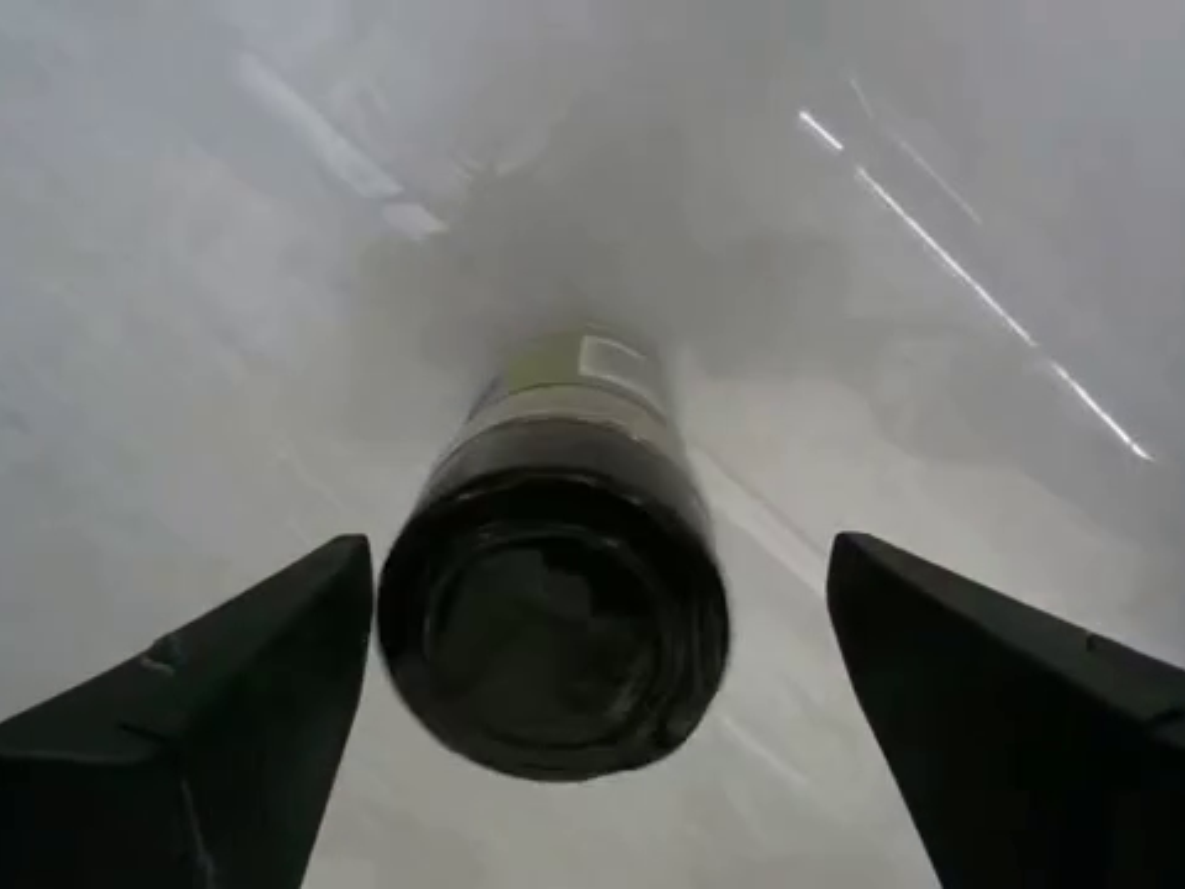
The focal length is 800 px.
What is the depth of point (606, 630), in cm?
9.6
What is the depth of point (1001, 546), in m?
0.201
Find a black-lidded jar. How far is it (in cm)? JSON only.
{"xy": [551, 584], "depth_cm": 9.5}
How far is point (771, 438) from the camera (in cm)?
19.8
